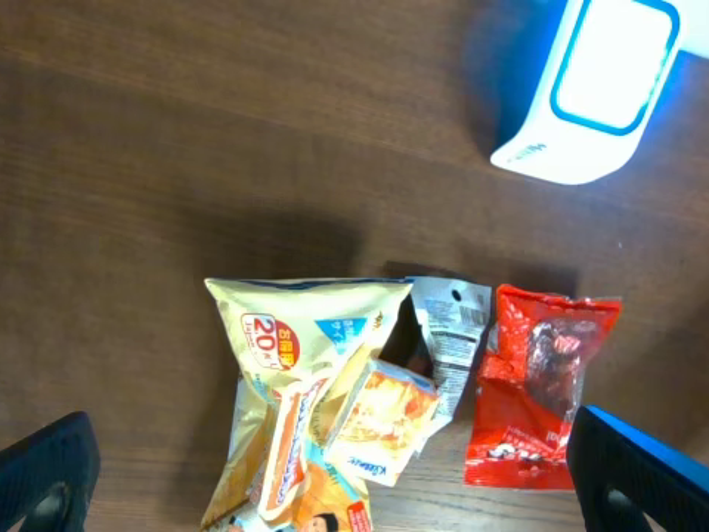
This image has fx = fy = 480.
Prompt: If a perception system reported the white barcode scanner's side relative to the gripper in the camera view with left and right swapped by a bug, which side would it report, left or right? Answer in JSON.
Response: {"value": "left"}

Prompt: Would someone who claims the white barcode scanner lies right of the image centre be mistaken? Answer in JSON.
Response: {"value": "no"}

